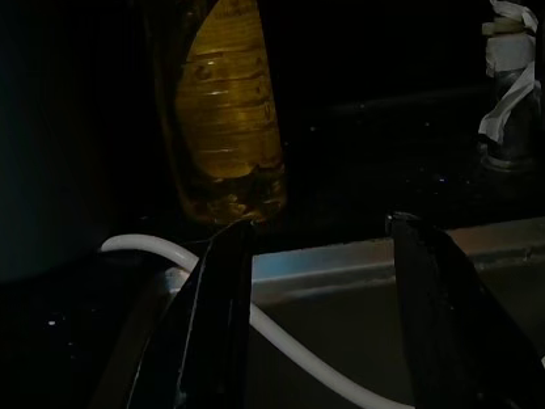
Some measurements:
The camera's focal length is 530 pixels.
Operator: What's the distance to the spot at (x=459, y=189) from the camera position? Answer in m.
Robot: ~0.36 metres
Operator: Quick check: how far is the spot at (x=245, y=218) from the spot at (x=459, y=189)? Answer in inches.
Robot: ~6 inches
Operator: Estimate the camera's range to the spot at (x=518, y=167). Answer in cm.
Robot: ~36 centimetres
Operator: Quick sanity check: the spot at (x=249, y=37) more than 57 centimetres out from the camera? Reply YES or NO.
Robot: NO
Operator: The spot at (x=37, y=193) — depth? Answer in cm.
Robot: ~32 centimetres
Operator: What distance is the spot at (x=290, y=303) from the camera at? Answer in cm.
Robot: ~34 centimetres
